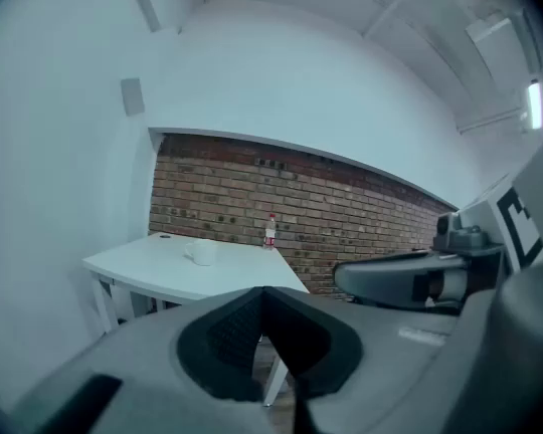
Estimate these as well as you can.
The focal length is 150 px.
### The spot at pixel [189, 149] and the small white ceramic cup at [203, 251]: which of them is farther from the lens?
the spot at pixel [189, 149]

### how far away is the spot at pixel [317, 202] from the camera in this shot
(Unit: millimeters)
1068 millimeters

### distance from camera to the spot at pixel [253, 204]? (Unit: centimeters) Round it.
98 centimeters

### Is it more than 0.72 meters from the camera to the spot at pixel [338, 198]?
yes

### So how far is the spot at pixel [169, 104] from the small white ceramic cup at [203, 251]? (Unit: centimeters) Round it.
90 centimeters

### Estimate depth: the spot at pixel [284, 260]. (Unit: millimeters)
783 millimeters

